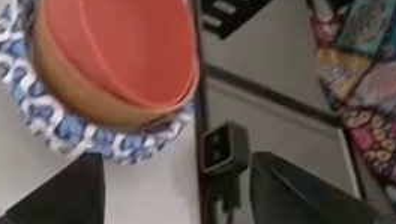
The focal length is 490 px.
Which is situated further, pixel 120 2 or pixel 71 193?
pixel 120 2

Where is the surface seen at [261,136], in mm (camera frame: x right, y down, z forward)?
(261, 100, 2124)

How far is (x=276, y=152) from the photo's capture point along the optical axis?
2139mm

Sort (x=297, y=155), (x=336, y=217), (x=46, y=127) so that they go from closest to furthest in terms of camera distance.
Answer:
(x=336, y=217) < (x=46, y=127) < (x=297, y=155)

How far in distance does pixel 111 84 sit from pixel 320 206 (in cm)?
28.3

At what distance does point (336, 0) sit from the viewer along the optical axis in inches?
118.71

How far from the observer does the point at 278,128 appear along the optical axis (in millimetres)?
2229

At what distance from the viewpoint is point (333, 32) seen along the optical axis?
115.38 inches

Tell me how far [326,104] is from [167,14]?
228.6cm

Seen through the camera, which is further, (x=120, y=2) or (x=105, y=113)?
(x=120, y=2)

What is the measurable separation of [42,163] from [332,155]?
214.7 centimetres

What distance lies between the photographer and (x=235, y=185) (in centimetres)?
49.6

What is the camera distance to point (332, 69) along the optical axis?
2.83 m

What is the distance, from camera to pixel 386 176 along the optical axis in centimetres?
236.2

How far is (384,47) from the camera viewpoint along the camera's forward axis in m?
2.62

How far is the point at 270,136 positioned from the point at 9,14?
72.93 inches

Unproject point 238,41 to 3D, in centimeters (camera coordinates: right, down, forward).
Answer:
(19.1, -34.1, 238.1)
